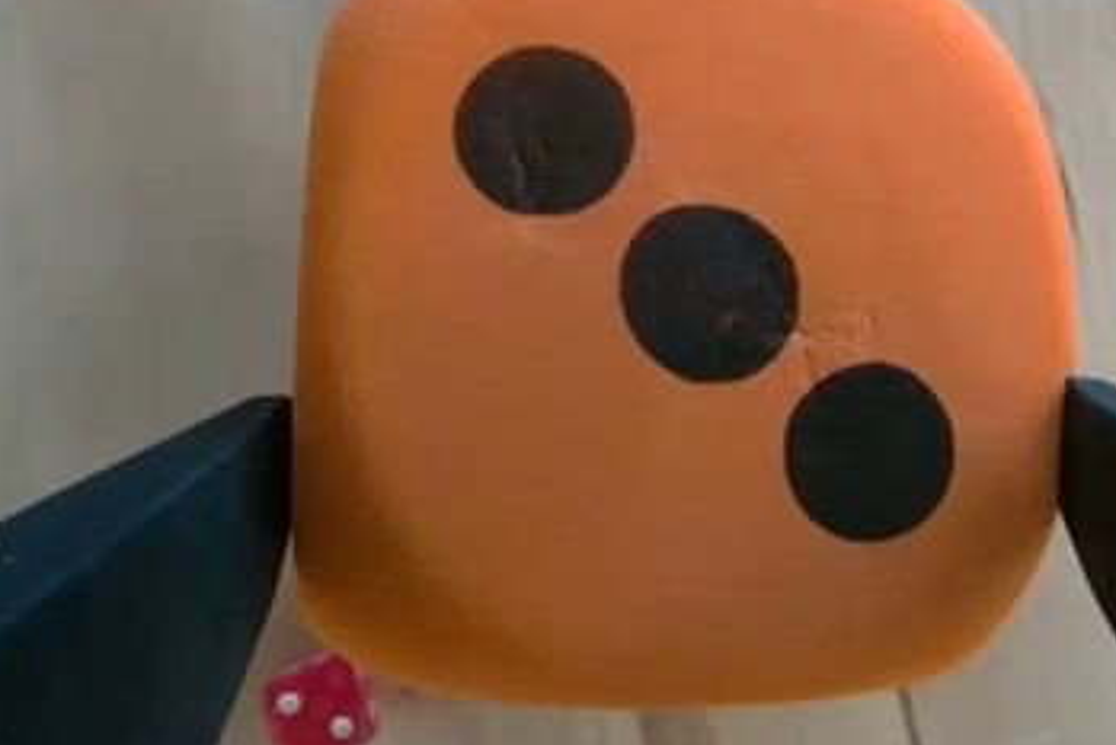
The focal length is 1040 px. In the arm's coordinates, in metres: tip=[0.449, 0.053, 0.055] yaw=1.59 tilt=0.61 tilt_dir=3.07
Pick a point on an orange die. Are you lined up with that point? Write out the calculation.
Orange die: at (679, 311)
Where the gripper would land, going straight down: (700, 446)
Offset right in the image: about -0.004 m
Offset up in the image: about 0.012 m
Image right, in the arm's axes = (cos(yaw), sin(yaw)) = (cos(1.59), sin(1.59)) = (-0.019, 1.000)
Image up, in the arm's axes = (-sin(yaw), cos(yaw)) = (-1.000, -0.019)
Move = offset right * image right + offset up * image up = -0.004 * (-0.019, 1.000) + 0.012 * (-1.000, -0.019) = (-0.012, -0.004) m
Goal = tip + move = (0.449, 0.053) + (-0.012, -0.004) = (0.437, 0.049) m
Distance to move = sqrt((-0.012)^2 + (-0.004)^2) = 0.013 m
Lined up (within 0.02 m)? 0.013 < 0.02, so yes
